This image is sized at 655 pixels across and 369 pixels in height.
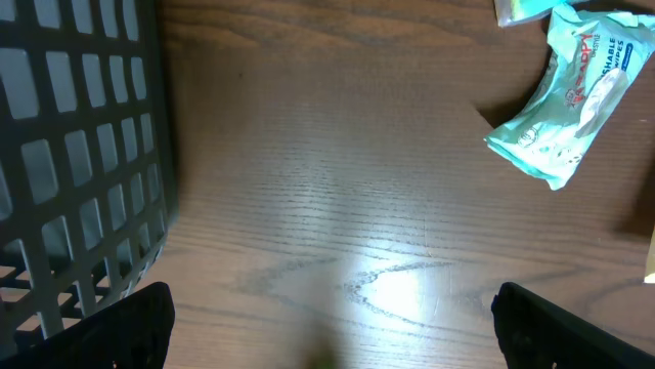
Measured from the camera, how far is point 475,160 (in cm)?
26.5

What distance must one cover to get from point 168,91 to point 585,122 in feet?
1.002

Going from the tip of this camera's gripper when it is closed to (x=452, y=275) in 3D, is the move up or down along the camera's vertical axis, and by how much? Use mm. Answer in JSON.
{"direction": "down", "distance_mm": 48}

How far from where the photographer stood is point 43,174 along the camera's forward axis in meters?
0.141

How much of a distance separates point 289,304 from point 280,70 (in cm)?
21.9

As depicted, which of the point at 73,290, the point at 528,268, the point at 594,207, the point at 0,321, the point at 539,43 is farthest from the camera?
the point at 528,268

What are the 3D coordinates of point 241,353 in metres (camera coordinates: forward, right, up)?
(0.354, -0.096, -0.179)

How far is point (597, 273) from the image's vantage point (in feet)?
0.940

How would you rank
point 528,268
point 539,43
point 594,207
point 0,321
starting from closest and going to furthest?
point 0,321
point 539,43
point 594,207
point 528,268

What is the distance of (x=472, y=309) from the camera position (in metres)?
0.310

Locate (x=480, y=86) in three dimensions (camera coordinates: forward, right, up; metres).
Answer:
(0.248, 0.112, 0.074)

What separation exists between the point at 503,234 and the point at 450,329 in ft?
0.356

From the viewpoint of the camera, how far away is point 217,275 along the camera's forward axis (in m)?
0.324

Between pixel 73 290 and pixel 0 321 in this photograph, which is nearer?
pixel 0 321

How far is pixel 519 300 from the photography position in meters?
0.082

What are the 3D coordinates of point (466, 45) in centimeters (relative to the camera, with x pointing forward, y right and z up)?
(24.0, 9.9, 10.1)

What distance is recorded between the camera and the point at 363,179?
0.917ft

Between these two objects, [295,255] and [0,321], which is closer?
[0,321]

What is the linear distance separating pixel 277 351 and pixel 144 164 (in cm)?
23.5

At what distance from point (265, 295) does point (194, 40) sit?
0.236 meters

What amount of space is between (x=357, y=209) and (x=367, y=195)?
0.052 feet

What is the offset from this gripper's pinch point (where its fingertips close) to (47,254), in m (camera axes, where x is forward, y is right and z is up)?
(0.050, -0.124, 0.003)

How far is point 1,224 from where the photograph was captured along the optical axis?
12.3 centimetres

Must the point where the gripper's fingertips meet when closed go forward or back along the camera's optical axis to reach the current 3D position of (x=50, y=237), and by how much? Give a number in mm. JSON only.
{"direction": "forward", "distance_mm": 54}

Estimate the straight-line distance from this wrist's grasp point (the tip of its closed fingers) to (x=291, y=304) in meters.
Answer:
0.250

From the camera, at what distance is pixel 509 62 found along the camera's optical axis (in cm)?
24.0
